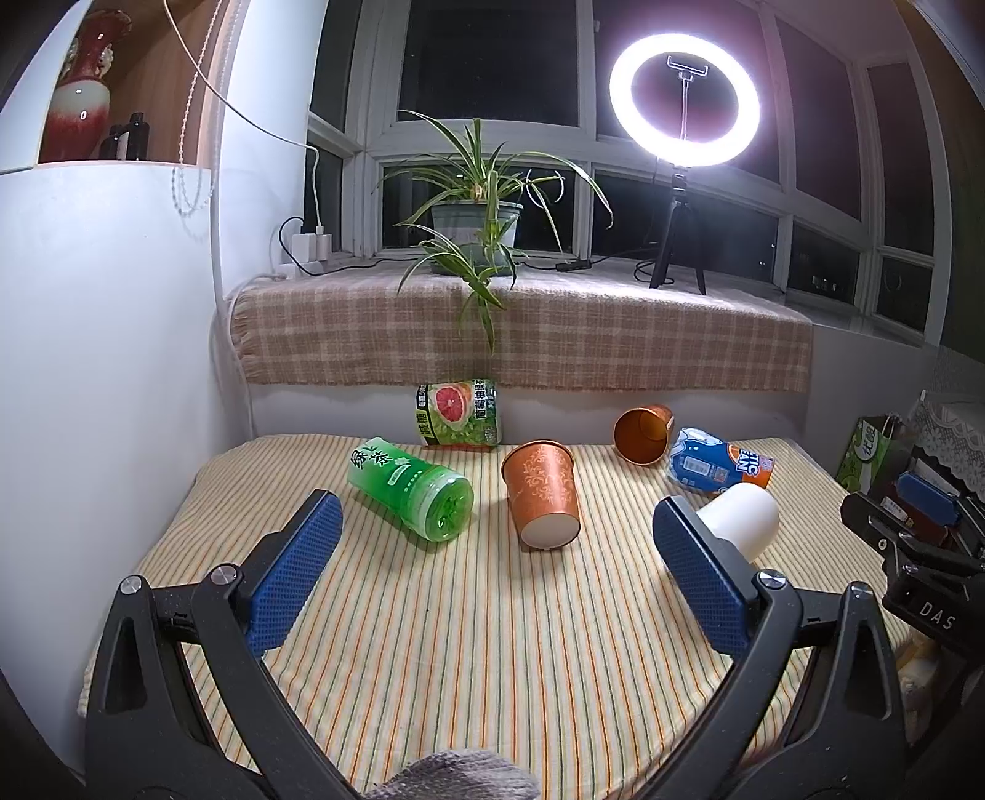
Which horizontal direction in the image must a gripper holding the white cup at (x=742, y=514) go to deliver it to the patterned orange cup at (x=542, y=493), left or right?
=> left
In image pixel coordinates, with x growing rightward, does the grapefruit-label bottle at (x=459, y=413) have a larger x value than the white cup at (x=742, y=514)?
=> no
